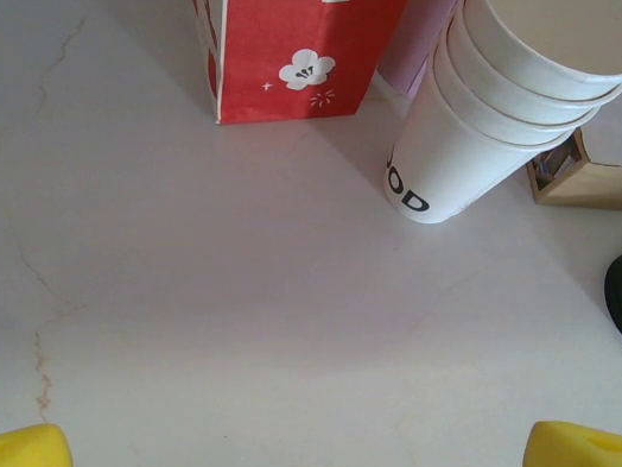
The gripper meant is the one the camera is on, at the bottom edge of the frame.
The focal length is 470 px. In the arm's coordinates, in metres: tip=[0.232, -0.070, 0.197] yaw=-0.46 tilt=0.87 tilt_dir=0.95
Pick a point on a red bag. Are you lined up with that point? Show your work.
Red bag: at (297, 54)
Spot straight below the gripper: (239, 465)
Offset right in the picture ≈ 0.024 m
Offset up in the picture ≈ 0.232 m
Picture right, in the arm's axes = (cos(yaw), sin(yaw)) = (cos(-0.46), sin(-0.46)) = (0.896, -0.444)
Picture up, in the arm's axes = (-sin(yaw), cos(yaw)) = (0.444, 0.896)
Move = offset right × picture right + offset up × picture up = 0.024 × (0.896, -0.444) + 0.232 × (0.444, 0.896) = (0.125, 0.197) m
Goal = tip + move = (0.232, -0.070) + (0.125, 0.197) = (0.357, 0.127) m
Distance to move = √(0.125² + 0.197²) = 0.233 m
Lined up (within 0.02 m)? 0.233 ≥ 0.02, so no
